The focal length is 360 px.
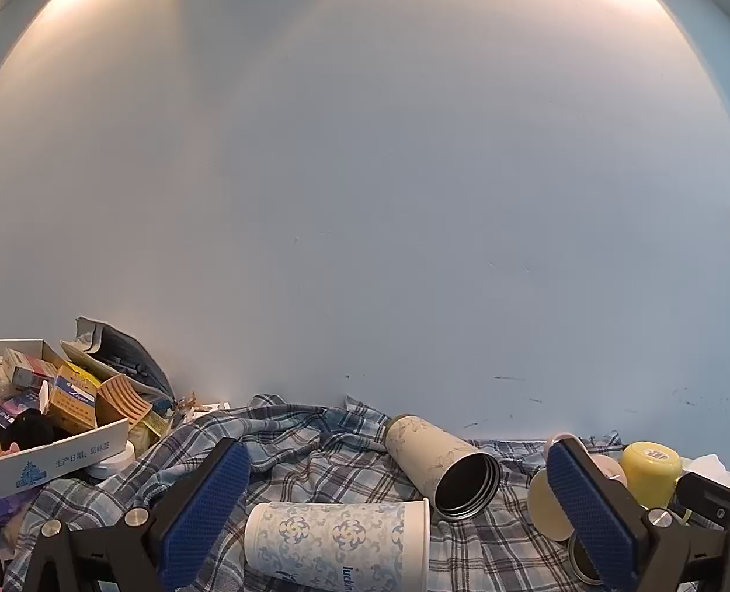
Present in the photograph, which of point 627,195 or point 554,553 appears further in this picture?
point 627,195

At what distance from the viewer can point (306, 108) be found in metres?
0.552

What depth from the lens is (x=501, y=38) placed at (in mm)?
542

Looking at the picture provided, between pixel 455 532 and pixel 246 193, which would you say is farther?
pixel 246 193

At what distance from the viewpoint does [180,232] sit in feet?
1.837

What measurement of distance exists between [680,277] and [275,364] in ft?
2.720

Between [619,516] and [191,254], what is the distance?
0.629m

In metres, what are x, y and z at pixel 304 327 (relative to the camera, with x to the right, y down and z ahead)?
(-0.096, 0.049, 0.560)

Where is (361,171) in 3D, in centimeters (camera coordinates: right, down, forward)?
(-0.9, -20.1, 55.4)

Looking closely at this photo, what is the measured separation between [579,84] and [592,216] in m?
0.293

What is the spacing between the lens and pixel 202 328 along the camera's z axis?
56.3 centimetres

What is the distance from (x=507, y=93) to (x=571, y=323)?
0.438 m

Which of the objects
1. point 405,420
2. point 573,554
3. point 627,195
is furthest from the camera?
point 627,195

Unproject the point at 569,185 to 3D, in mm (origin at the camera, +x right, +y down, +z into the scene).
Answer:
(359, -209, 548)

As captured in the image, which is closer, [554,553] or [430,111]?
[554,553]

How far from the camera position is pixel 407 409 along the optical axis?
560 millimetres

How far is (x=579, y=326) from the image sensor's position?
0.553 meters

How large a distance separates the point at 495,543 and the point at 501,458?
0.667ft

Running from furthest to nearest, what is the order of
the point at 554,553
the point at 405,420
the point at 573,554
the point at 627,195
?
the point at 627,195 > the point at 405,420 > the point at 554,553 > the point at 573,554

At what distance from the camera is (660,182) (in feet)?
1.785

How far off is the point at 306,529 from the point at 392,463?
26.1cm

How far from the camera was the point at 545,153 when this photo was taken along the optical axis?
1.797 ft

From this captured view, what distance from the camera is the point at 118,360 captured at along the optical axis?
512 mm
